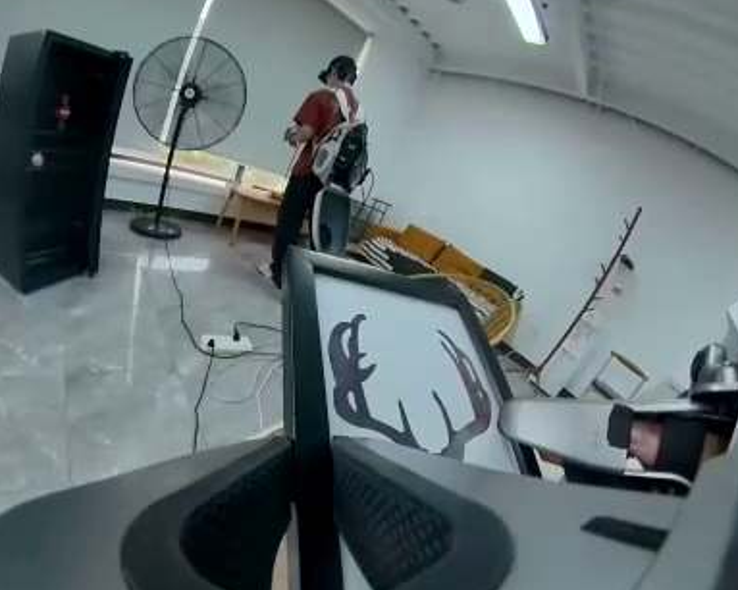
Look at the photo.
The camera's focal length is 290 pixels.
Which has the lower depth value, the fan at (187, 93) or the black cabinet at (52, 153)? The black cabinet, it seems.
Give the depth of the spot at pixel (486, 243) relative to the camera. Somewhere near 303.1cm.
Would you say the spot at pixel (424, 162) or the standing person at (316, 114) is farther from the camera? Probably the spot at pixel (424, 162).
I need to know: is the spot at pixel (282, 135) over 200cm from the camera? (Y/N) Y.
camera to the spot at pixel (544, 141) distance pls That's 261.3cm.
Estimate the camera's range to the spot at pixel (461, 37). Roughly 252.1cm.
